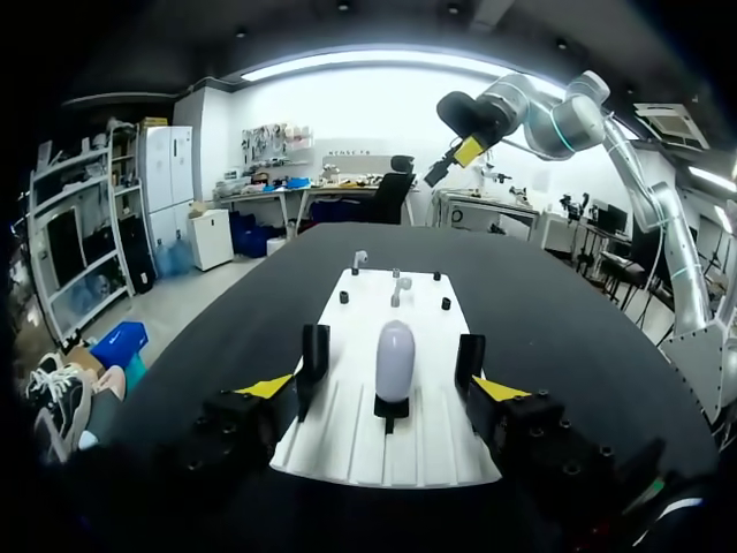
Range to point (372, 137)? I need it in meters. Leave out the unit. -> 2.61
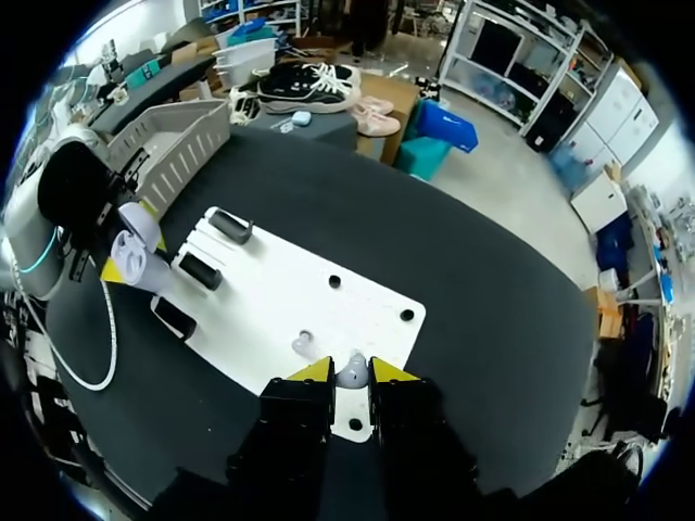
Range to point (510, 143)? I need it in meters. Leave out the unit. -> 1.68
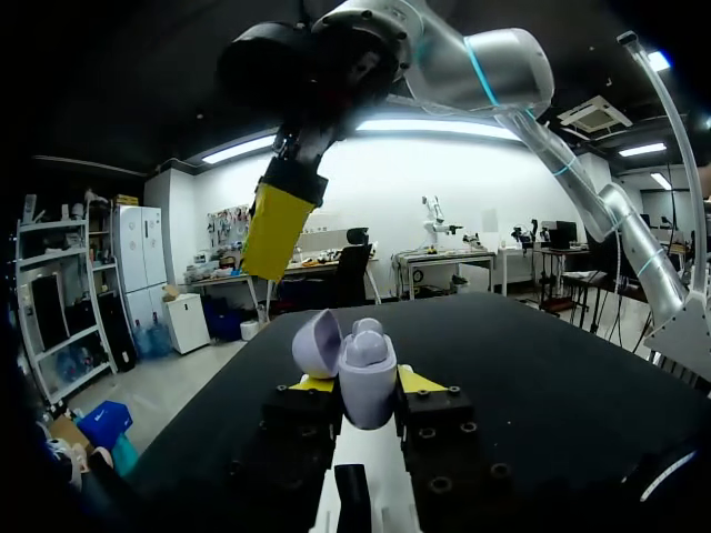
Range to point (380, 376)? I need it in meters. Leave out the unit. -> 0.08
